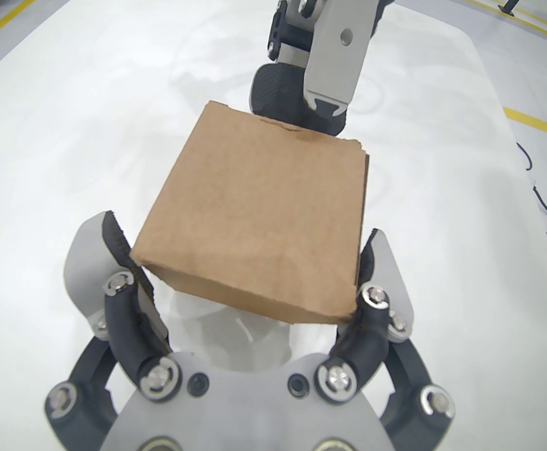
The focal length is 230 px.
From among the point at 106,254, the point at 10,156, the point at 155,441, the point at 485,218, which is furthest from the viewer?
the point at 485,218

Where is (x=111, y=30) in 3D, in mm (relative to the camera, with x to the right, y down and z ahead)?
(-185, -225, 232)

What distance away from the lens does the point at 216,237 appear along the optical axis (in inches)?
3.20

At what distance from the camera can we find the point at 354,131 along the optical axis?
235 mm

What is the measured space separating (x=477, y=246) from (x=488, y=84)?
28.3 cm

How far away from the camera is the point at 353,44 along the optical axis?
9.3cm

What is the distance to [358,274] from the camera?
10.2 centimetres

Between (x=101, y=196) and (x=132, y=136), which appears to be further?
(x=132, y=136)

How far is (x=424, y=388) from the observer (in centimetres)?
6.7

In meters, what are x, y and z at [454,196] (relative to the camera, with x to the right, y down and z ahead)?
(0.170, -0.028, 0.227)

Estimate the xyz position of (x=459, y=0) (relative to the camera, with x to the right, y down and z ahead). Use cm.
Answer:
(171.4, -204.6, 198.5)

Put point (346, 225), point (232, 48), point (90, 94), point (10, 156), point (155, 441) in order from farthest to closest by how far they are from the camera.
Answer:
point (232, 48) > point (90, 94) > point (10, 156) > point (346, 225) > point (155, 441)

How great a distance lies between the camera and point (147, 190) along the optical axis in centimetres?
16.8

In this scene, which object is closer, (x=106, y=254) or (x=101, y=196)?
(x=106, y=254)

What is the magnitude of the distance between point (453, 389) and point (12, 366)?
272 mm

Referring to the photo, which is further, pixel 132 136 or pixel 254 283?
pixel 132 136

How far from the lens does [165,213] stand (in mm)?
82

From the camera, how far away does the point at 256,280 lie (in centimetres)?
7.8

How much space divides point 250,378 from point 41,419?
14.2 cm

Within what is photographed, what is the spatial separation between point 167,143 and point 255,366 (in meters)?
0.18

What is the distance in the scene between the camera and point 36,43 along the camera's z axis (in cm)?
20.7

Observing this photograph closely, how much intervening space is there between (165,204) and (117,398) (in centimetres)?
11.7

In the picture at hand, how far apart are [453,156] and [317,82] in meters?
0.23
